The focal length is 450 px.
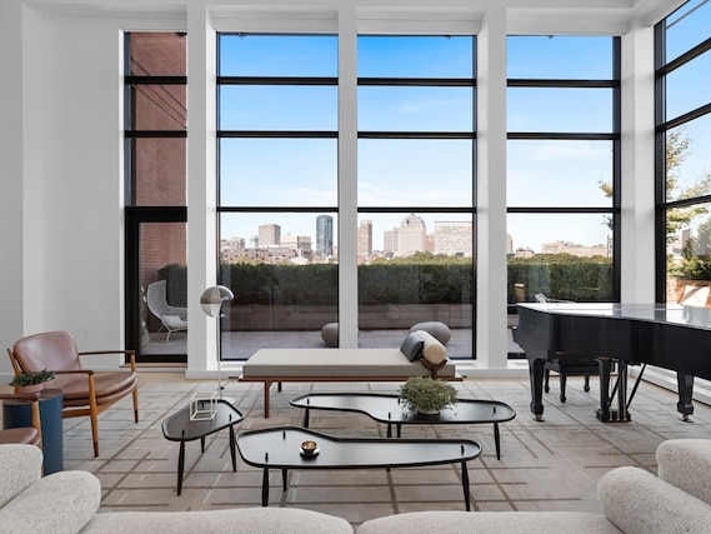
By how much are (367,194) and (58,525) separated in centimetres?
538

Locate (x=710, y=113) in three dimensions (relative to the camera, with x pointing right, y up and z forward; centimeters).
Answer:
(407, 176, 521)

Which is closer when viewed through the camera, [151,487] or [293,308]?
[151,487]

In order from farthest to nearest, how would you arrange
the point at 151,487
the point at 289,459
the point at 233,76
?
the point at 233,76
the point at 151,487
the point at 289,459

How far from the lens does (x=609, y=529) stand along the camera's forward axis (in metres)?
1.55

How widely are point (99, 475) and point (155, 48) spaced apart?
18.5ft

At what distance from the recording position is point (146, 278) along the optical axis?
6.28 meters

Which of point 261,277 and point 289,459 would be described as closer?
point 289,459

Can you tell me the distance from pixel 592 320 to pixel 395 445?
81.3 inches

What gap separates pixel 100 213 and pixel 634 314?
6258 mm

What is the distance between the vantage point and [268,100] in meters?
6.27

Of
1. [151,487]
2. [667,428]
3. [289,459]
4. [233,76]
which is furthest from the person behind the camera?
[233,76]

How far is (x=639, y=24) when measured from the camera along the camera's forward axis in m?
6.04

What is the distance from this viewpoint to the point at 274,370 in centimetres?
429

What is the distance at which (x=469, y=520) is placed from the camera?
1.60m

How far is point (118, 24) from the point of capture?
6009 millimetres

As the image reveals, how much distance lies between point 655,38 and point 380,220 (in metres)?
4.38

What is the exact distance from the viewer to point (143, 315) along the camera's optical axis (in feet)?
20.6

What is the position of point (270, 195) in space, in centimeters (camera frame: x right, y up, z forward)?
(-120, 100, 628)

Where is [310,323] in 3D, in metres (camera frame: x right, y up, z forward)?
(-0.64, -0.79, 6.32)

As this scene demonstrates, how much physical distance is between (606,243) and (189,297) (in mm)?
5791

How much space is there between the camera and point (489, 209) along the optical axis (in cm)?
590

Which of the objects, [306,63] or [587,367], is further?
[306,63]
